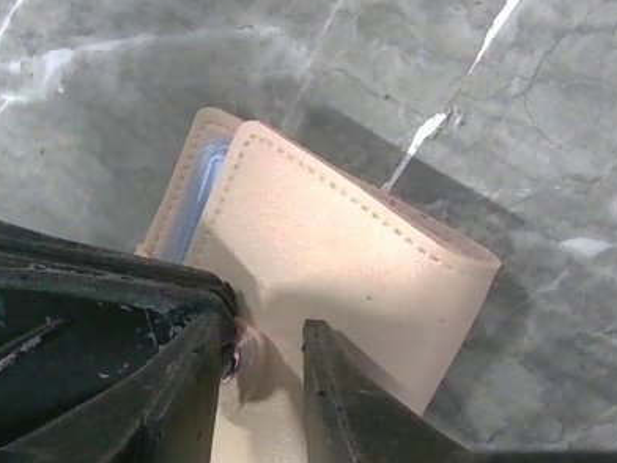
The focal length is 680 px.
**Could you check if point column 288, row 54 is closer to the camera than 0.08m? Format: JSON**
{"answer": false}

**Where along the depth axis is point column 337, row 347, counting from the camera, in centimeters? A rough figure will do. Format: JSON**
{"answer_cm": 12}

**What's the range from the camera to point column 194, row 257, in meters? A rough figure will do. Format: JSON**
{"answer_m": 0.17}

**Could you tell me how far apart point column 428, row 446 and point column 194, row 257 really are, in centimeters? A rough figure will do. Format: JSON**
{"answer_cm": 10}

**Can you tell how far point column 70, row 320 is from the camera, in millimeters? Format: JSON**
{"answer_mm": 150}

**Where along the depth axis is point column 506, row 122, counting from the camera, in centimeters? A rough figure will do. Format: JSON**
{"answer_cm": 14}

